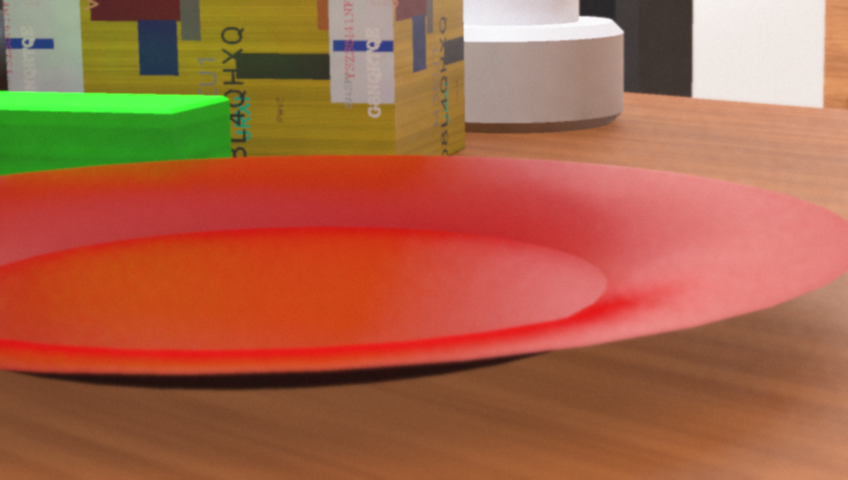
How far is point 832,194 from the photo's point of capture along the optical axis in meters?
0.49

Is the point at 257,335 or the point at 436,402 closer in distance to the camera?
the point at 436,402

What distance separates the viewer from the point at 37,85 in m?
0.55

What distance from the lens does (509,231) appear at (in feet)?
1.35

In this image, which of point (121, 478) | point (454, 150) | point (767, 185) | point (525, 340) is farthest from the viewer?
point (454, 150)

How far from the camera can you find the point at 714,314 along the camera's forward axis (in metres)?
0.29

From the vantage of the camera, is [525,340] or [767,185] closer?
[525,340]

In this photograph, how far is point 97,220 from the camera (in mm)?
422

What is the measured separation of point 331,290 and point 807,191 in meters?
0.18

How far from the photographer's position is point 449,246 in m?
0.40

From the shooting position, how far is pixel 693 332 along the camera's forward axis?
0.34 meters

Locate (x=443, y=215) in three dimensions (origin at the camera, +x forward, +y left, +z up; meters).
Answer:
(0.427, -0.004, 0.006)

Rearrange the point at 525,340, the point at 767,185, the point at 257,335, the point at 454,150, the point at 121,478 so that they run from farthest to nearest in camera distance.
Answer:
the point at 454,150
the point at 767,185
the point at 257,335
the point at 525,340
the point at 121,478

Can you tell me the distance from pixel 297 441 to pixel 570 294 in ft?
0.30

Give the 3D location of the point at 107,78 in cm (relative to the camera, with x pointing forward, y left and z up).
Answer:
(54.4, 9.2, 4.7)

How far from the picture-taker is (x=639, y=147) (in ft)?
1.92

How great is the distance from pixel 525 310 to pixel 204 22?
22.3cm

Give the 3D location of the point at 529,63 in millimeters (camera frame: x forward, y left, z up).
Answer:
(618, -35, 58)

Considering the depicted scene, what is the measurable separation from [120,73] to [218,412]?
0.887ft

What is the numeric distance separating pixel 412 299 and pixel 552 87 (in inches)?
11.11

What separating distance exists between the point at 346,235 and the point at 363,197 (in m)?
0.03

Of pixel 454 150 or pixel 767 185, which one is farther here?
pixel 454 150

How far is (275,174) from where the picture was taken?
0.46 metres
